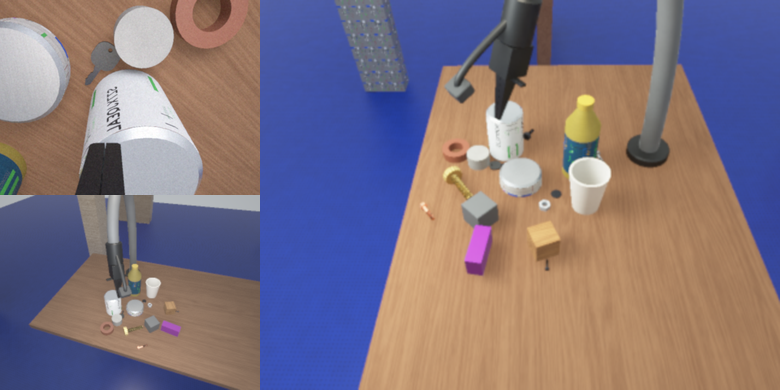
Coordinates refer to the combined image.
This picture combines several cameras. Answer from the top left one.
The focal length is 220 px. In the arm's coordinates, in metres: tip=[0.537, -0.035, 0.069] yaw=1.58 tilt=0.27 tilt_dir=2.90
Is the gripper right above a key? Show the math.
Key: at (102, 59)
Going straight down, the gripper lands at: (106, 71)
Error right in the image ≈ -0.004 m
Error up in the image ≈ 0.012 m
Image right, in the arm's axes = (cos(yaw), sin(yaw)) = (cos(1.58), sin(1.58)) = (-0.009, 1.000)
Image up, in the arm's axes = (-sin(yaw), cos(yaw)) = (-1.000, -0.009)
Move = error right * image right + error up * image up = -0.004 * (-0.009, 1.000) + 0.012 * (-1.000, -0.009) = (-0.012, -0.004) m
Target = tip + move = (0.537, -0.035) + (-0.012, -0.004) = (0.525, -0.039) m
Distance to move = sqrt((-0.012)^2 + (-0.004)^2) = 0.013 m
Lined up (within 0.02 m)? 0.013 < 0.02, so yes
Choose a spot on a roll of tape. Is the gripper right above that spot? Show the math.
Roll of tape: at (213, 32)
Going straight down, the gripper lands at: (106, 71)
Error right in the image ≈ 0.090 m
Error up in the image ≈ 0.037 m
Image right, in the arm's axes = (cos(yaw), sin(yaw)) = (cos(1.58), sin(1.58)) = (-0.009, 1.000)
Image up, in the arm's axes = (-sin(yaw), cos(yaw)) = (-1.000, -0.009)
Move = error right * image right + error up * image up = 0.090 * (-0.009, 1.000) + 0.037 * (-1.000, -0.009) = (-0.038, 0.090) m
Target = tip + move = (0.537, -0.035) + (-0.038, 0.090) = (0.499, 0.055) m
Distance to move = sqrt((-0.038)^2 + 0.090^2) = 0.098 m
Lined up (within 0.02 m)? 0.098 >= 0.02, so no
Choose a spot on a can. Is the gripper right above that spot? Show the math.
Can: at (143, 135)
Going straight down, the gripper lands at: (106, 71)
Error right in the image ≈ 0.019 m
Error up in the image ≈ 0.000 m
Image right, in the arm's axes = (cos(yaw), sin(yaw)) = (cos(1.58), sin(1.58)) = (-0.009, 1.000)
Image up, in the arm's axes = (-sin(yaw), cos(yaw)) = (-1.000, -0.009)
Move = error right * image right + error up * image up = 0.019 * (-0.009, 1.000) + 0.000 * (-1.000, -0.009) = (0.000, 0.019) m
Target = tip + move = (0.537, -0.035) + (0.000, 0.019) = (0.537, -0.016) m
Distance to move = sqrt(0.000^2 + 0.019^2) = 0.019 m
Lined up (within 0.02 m)? 0.019 < 0.02, so yes
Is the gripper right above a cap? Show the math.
Cap: at (143, 36)
Going straight down, the gripper lands at: (106, 71)
Error right in the image ≈ 0.030 m
Error up in the image ≈ 0.037 m
Image right, in the arm's axes = (cos(yaw), sin(yaw)) = (cos(1.58), sin(1.58)) = (-0.009, 1.000)
Image up, in the arm's axes = (-sin(yaw), cos(yaw)) = (-1.000, -0.009)
Move = error right * image right + error up * image up = 0.030 * (-0.009, 1.000) + 0.037 * (-1.000, -0.009) = (-0.037, 0.030) m
Target = tip + move = (0.537, -0.035) + (-0.037, 0.030) = (0.500, -0.005) m
Distance to move = sqrt((-0.037)^2 + 0.030^2) = 0.048 m
Lined up (within 0.02 m)? 0.048 >= 0.02, so no
